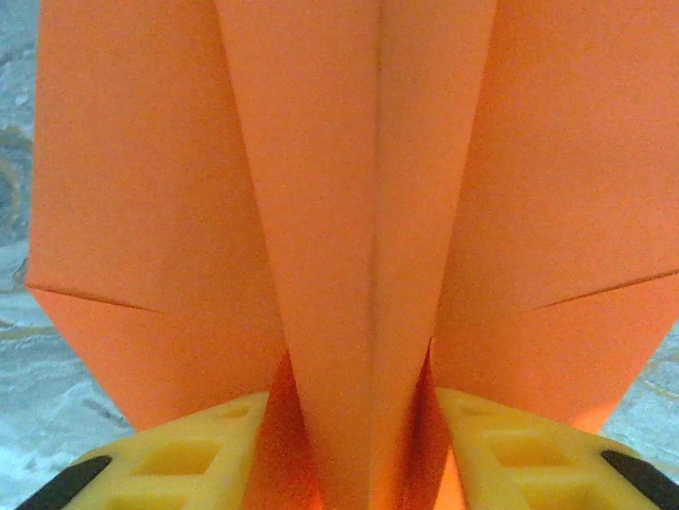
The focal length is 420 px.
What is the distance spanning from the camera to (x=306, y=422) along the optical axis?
0.077 metres

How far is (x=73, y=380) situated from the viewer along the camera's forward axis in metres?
0.095

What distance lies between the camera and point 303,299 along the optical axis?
66 mm

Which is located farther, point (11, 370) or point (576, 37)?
point (11, 370)

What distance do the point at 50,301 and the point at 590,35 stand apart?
118 millimetres

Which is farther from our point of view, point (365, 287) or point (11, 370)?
point (11, 370)

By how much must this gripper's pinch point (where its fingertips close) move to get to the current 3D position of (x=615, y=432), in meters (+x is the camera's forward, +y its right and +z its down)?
(0.001, 0.060, 0.005)

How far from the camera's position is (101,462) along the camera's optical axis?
6.2 cm

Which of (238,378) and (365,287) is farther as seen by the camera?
(238,378)

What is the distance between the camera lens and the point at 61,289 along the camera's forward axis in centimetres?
8.7

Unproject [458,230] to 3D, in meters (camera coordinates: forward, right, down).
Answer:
(0.079, 0.022, -0.005)

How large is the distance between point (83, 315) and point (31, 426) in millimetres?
35

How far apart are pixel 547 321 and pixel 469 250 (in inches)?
0.82

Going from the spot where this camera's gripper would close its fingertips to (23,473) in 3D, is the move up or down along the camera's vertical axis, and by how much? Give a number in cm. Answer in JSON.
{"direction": "down", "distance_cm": 1.7}

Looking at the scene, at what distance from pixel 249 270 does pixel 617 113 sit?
7.4 centimetres

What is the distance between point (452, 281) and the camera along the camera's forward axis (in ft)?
0.264

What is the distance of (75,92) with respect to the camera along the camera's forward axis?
8.1 cm

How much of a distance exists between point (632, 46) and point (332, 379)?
78mm

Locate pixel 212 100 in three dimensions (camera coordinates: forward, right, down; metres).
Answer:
(0.078, -0.025, -0.029)

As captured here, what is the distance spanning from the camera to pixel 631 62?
73 millimetres

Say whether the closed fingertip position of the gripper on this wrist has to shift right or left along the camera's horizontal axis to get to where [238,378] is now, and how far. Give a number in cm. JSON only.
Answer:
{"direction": "left", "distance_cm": 2.3}

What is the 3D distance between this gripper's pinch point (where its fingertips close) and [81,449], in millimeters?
65

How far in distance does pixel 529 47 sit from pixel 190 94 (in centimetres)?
6.2

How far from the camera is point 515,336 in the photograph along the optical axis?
0.266 ft

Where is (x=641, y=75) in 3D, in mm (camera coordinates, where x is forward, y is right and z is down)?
(73, 53, -32)
